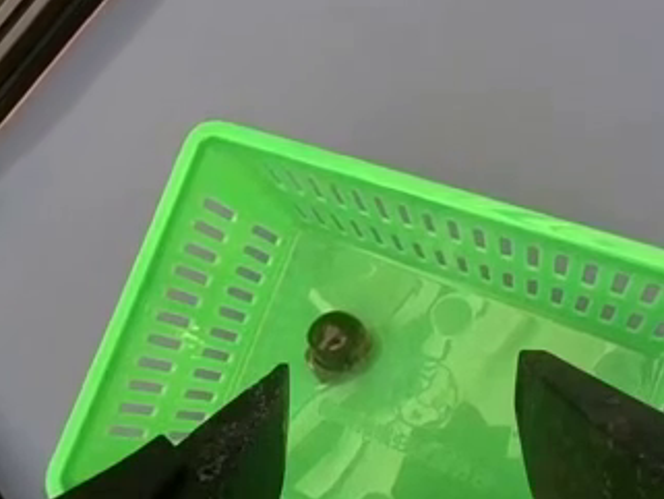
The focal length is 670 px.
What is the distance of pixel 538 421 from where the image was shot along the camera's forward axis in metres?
0.09

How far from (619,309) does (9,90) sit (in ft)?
0.84

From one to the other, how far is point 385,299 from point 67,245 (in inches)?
5.25

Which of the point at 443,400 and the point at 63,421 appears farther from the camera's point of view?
the point at 63,421

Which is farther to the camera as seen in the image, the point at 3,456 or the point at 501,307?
the point at 3,456

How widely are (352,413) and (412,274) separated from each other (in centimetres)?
4.8

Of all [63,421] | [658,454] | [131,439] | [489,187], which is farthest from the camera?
[63,421]

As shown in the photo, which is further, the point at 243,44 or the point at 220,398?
the point at 243,44

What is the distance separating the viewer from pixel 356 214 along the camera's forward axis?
192 millimetres

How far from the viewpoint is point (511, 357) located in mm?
200

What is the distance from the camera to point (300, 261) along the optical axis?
0.23 metres

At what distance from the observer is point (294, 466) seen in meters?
0.21

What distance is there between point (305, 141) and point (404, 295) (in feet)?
0.22

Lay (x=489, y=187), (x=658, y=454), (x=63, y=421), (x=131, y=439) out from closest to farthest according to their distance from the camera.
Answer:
1. (x=658, y=454)
2. (x=131, y=439)
3. (x=489, y=187)
4. (x=63, y=421)

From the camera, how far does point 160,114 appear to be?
265mm

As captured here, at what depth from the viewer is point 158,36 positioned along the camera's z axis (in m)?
0.28

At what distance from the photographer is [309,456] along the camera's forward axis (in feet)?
0.70

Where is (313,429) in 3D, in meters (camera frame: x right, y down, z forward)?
(-0.006, 0.058, 0.214)

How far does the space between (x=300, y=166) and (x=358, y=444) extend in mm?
90

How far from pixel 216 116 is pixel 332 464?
0.442 ft

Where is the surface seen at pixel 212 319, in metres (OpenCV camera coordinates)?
(-0.038, 0.022, 0.209)

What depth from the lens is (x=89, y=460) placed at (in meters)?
0.18

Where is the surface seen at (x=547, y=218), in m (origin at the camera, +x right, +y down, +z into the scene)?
(0.049, -0.007, 0.152)
